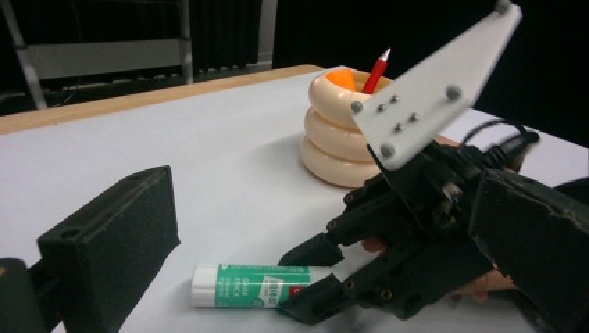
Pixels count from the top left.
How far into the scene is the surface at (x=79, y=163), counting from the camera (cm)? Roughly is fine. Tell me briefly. The surface at (x=79, y=163) lies at roughly 29 cm from the camera.
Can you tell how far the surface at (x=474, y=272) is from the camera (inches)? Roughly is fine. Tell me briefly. Relative to the camera, the surface at (x=474, y=272) sits at a depth of 5 in.
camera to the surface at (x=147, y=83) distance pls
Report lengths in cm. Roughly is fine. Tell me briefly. The estimated depth of the surface at (x=147, y=83) from the camera is 207 cm.
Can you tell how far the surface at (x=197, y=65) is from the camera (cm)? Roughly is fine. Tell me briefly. The camera is separated from the surface at (x=197, y=65) by 240 cm.
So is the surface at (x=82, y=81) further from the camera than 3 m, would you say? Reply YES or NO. NO
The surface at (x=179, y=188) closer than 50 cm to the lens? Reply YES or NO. YES
